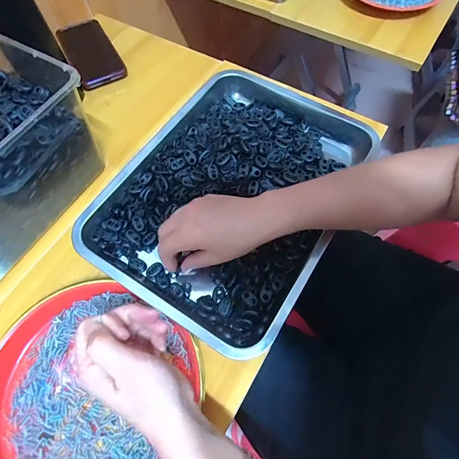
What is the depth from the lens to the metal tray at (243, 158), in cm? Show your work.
Opposite edges: (298, 93), (154, 308)
True span across the view: about 34.8 cm
Span in pixels = sqrt((298 - 154)^2 + (308 - 93)^2) = 259 px
Focal length: about 300 px
Depth = focal length * true span / span in pixels = 300 * 34.8 / 259 = 40.3 cm
